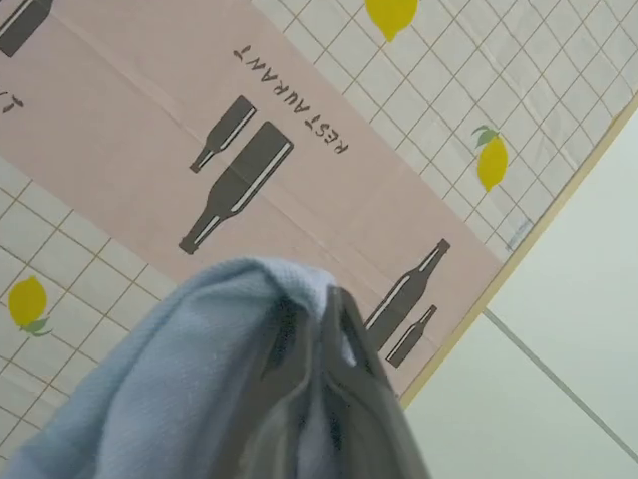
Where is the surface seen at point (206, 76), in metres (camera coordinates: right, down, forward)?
(-0.126, -0.181, 0.550)

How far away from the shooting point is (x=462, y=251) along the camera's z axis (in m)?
0.707

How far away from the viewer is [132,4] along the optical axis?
51.5 centimetres

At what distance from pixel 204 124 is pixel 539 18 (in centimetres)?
47.9

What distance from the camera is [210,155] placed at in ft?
1.853

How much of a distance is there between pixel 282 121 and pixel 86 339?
13.50 inches

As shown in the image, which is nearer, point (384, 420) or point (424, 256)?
point (384, 420)

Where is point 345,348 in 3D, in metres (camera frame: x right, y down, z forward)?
(0.005, 0.020, 0.090)

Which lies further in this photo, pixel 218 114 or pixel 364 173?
pixel 364 173

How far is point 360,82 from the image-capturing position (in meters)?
0.615

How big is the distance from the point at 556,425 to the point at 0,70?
1.170 meters

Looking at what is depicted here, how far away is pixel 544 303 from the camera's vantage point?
3.266 ft

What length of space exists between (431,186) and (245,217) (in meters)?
0.258

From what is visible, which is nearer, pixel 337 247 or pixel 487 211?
pixel 337 247

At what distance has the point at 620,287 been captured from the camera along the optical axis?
106.2cm

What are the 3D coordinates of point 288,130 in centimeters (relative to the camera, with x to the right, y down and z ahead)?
(-3.7, -13.1, 59.3)

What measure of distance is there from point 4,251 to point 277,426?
21.36 inches

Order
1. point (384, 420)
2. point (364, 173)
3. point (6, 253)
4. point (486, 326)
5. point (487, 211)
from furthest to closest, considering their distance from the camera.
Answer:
point (486, 326) > point (487, 211) > point (364, 173) > point (6, 253) > point (384, 420)

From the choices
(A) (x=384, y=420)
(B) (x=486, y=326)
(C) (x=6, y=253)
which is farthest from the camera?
(B) (x=486, y=326)

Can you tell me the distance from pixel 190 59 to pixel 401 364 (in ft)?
1.582

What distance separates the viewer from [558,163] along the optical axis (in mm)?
741

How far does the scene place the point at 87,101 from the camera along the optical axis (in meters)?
0.512

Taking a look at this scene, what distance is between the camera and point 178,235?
1.857ft
